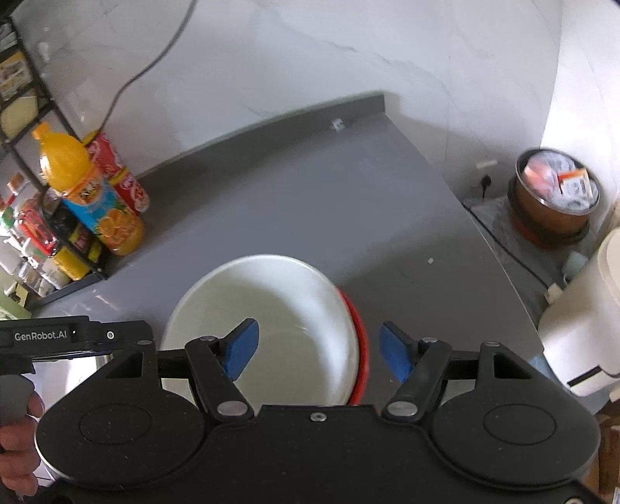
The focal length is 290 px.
From where this photo was taken, how far away is point (x=275, y=180)?
A: 0.22m
B: 0.98m
C: 0.46m
Answer:
C
How far is point (x=244, y=173) from me, looking through this camera?
A: 1.03m
B: 0.24m
C: 0.50m
Answer:
C
Depth estimate for point (x=418, y=330), please.
A: 0.28m
B: 0.10m
C: 0.16m
Answer:
A
